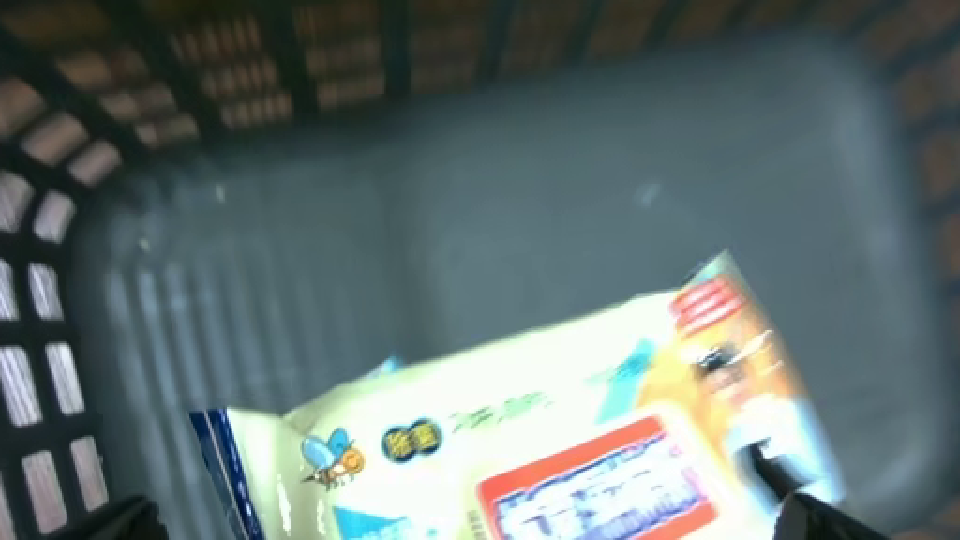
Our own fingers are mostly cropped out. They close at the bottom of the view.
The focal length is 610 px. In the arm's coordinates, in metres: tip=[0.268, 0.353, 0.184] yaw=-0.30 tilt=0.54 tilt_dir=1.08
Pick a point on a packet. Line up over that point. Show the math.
Packet: at (518, 492)
Going straight down, the gripper lands at: (432, 437)
Offset right in the picture ≈ 0.030 m
Offset up in the picture ≈ -0.019 m
Picture right, in the arm's axes = (cos(yaw), sin(yaw)) = (cos(-0.30), sin(-0.30)) = (0.955, -0.296)
Picture up, in the arm's axes = (-sin(yaw), cos(yaw)) = (0.296, 0.955)
Move = offset right × picture right + offset up × picture up = 0.030 × (0.955, -0.296) + (-0.019) × (0.296, 0.955) = (0.023, -0.027) m
New position = tip + move = (0.268, 0.353) + (0.023, -0.027) = (0.291, 0.326) m
Length of the move = √(0.023² + (-0.027)²) = 0.035 m
Lined up to begin with (within 0.02 m)? 0.035 ≥ 0.02, so no
